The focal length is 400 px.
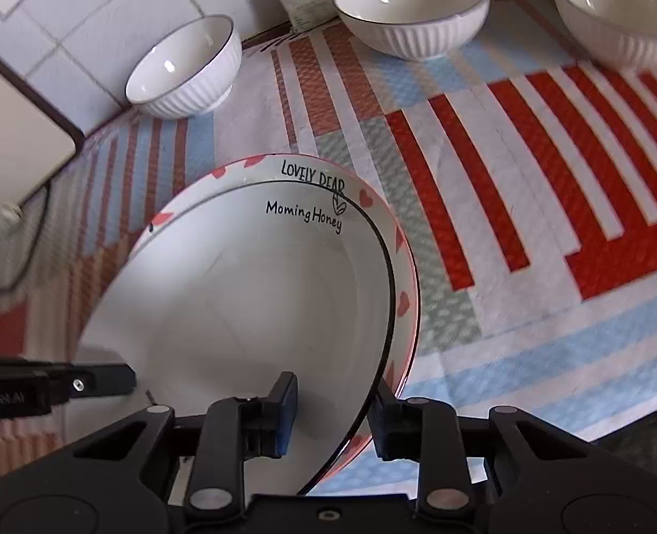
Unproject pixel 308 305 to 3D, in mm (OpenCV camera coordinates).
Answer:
(-9, 17, 171)

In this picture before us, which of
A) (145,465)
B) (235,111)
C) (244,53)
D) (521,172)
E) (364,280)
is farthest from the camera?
(244,53)

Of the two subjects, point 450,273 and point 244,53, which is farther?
point 244,53

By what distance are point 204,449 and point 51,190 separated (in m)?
0.510

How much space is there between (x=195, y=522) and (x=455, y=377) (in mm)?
164

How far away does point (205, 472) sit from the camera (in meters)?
0.061

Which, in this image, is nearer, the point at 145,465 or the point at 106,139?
the point at 145,465

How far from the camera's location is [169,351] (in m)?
0.193

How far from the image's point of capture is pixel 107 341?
0.198m

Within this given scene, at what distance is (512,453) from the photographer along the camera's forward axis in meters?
0.065

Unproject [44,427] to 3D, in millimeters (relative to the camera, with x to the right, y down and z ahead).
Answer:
(-263, 143, 279)

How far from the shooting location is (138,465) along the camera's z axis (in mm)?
60

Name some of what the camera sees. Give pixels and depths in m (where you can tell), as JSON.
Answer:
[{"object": "heart-rimmed plate", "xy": [312, 173], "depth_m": 0.187}, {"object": "cable", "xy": [0, 289]}, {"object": "white plate", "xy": [238, 313], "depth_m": 0.188}]

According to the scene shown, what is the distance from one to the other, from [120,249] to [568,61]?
40.0 centimetres

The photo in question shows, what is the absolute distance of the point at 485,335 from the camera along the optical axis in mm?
191

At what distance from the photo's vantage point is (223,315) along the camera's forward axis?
19.1 cm

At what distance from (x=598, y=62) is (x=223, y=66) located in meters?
0.302

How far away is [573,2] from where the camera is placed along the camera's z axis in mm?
215
